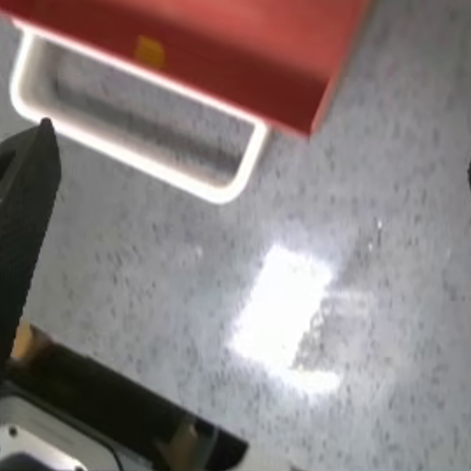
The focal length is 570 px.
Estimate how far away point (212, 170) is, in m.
0.339
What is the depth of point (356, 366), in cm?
32.9
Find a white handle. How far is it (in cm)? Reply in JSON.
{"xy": [209, 188], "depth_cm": 30.1}
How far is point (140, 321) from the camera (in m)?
0.361
